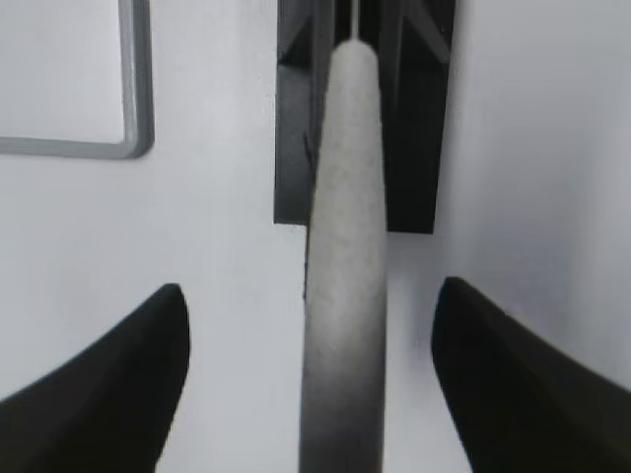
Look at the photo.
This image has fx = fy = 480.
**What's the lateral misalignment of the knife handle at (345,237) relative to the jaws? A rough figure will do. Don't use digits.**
six millimetres right

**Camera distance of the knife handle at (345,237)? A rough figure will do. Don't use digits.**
ninety-three millimetres

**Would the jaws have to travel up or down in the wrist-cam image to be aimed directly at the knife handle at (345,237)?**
up

